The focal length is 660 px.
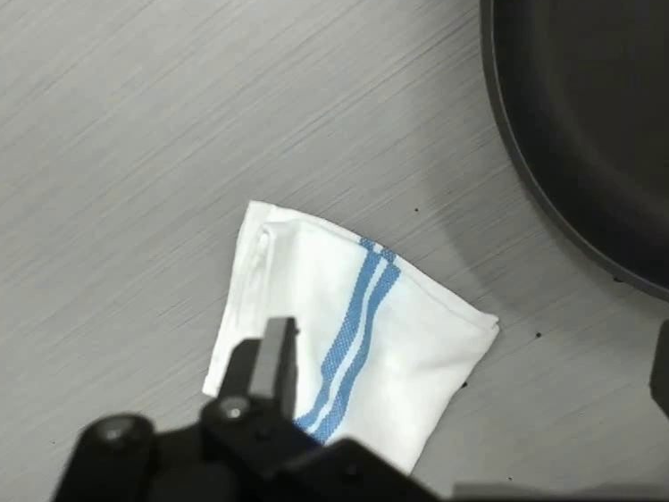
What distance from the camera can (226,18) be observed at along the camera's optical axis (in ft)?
1.171

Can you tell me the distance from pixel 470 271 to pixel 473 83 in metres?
0.110

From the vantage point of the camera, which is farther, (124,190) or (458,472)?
(458,472)

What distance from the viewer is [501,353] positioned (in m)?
0.408

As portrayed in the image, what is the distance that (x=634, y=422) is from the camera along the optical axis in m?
0.416

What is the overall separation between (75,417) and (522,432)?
0.303 meters

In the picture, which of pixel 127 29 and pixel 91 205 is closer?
pixel 127 29

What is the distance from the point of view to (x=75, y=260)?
412 mm

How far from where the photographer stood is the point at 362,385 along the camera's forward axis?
0.391 metres

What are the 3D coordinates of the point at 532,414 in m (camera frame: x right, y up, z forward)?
(0.129, -0.106, 0.421)

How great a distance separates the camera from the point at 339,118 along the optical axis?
369 mm

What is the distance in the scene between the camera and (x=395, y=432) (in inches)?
15.86

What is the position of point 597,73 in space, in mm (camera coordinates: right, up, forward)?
(140, 94, 349)

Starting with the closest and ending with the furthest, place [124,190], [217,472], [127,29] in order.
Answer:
[217,472] → [127,29] → [124,190]

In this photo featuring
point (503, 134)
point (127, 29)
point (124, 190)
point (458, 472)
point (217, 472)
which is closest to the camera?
point (217, 472)

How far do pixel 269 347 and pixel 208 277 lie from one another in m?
0.277

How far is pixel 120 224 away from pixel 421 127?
18.9 centimetres

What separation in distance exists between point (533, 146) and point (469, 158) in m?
0.043

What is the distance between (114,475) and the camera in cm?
9.4

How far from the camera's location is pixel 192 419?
44.5cm

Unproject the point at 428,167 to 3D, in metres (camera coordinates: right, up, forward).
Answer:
(0.054, 0.048, 0.373)

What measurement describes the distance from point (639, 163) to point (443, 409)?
187 mm

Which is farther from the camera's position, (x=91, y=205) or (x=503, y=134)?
(x=91, y=205)
